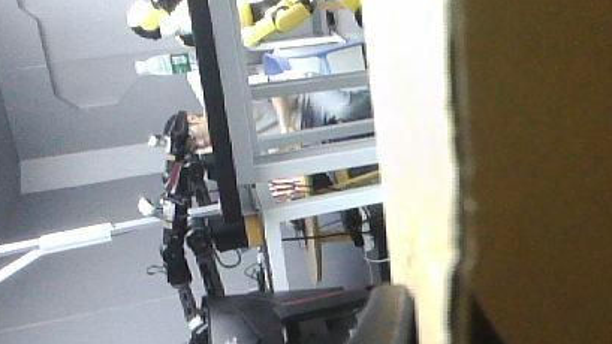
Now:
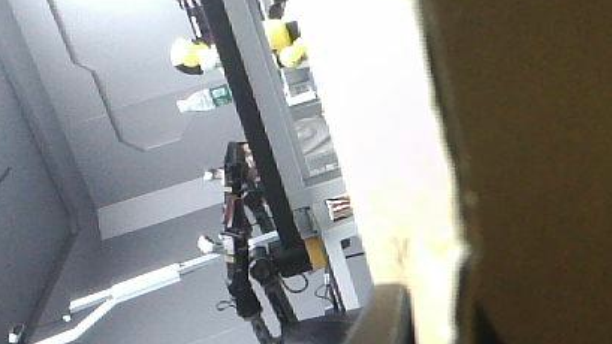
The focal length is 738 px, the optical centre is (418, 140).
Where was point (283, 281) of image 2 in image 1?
[216, 255]
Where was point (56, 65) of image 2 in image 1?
[0, 7]
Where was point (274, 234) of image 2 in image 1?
[216, 207]
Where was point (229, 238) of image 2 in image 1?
[171, 204]
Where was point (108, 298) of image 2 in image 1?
[34, 248]
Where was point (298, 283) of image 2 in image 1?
[231, 258]
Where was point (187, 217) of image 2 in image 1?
[114, 182]
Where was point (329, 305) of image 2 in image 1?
[256, 284]
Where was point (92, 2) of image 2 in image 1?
out of view
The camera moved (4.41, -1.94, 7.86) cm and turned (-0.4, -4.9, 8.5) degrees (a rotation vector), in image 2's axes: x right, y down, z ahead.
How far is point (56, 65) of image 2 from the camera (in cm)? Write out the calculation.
Same point in image 1: (0, 7)
Lens distortion: too large to triangulate
Depth ≈ 577.8 cm
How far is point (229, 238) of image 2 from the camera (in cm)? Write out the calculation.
Same point in image 1: (171, 204)
Lens distortion: small
Corrected for the turn = (171, 204) rotated by (0.4, 4.9, -8.5) degrees = (251, 228)
Shift in x = 251 - 229 = 22 px
Pixels from centre = 251 - 418 = -167 px
Depth = (focal length · move right - pixels from centre · move ahead) / shift = (738 · 4.41 - (-167) · 7.86) / 22 = (3254.58 - (-1312.62)) / 22 = 4567.2 / 22 = 207.6 cm
